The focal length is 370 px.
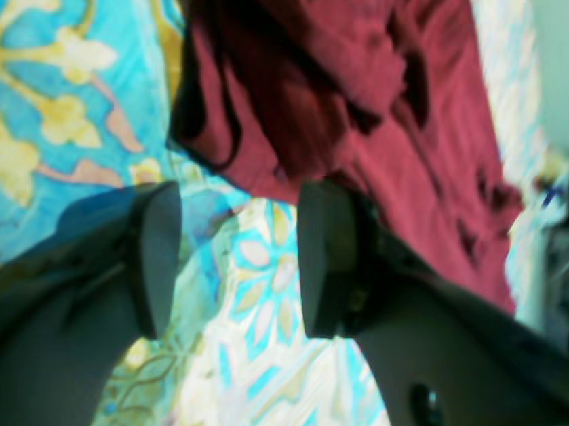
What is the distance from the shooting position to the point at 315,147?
146 millimetres

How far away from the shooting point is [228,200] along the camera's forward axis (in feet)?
0.42

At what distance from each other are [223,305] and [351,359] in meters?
0.10

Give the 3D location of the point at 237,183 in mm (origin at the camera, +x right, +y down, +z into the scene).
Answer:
(-17, -11, 131)

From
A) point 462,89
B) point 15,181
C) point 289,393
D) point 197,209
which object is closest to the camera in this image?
point 15,181

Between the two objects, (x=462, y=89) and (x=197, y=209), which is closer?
(x=197, y=209)

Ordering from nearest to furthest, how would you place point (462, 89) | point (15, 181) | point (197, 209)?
point (15, 181) → point (197, 209) → point (462, 89)

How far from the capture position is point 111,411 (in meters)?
0.10

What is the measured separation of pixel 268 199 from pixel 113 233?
72mm

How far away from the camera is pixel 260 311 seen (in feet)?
0.46

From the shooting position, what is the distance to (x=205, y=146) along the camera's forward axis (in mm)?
118

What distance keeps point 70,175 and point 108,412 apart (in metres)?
0.07

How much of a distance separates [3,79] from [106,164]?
2.9 cm

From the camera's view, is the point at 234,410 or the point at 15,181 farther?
the point at 234,410

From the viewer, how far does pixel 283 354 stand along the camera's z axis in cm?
15.2

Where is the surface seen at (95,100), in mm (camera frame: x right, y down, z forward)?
(-49, -29, 93)

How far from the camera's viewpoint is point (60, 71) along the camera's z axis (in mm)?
87

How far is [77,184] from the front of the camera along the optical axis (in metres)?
0.09

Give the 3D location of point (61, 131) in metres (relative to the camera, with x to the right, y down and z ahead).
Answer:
(-0.055, -0.020, 0.087)

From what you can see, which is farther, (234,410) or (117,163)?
(234,410)

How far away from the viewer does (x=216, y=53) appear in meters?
0.12

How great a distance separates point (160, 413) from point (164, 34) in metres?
0.11
